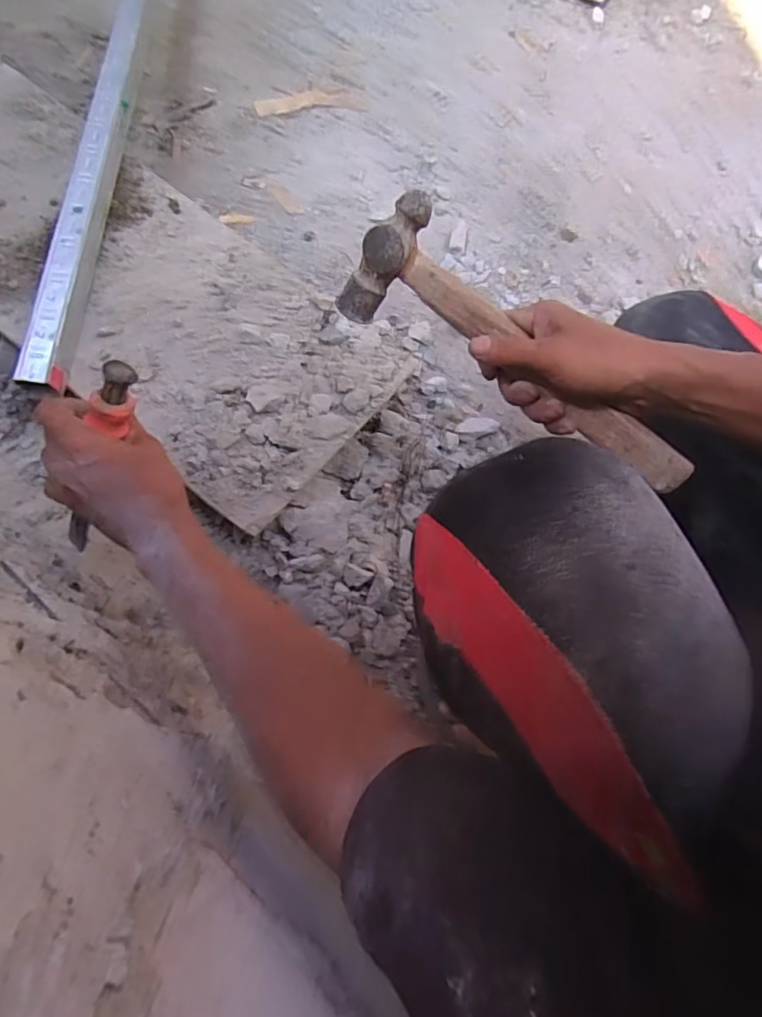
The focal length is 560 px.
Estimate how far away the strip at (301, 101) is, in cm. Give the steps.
Edge pixels: (252, 108), (361, 97)
Actual span ≈ 18.3 cm
Apparent span = √((361 − 252)² + (108 − 97)²) = 110 px
Depth = focal length × actual span / apparent span = 560 × 18.3 / 110 = 93.2 cm
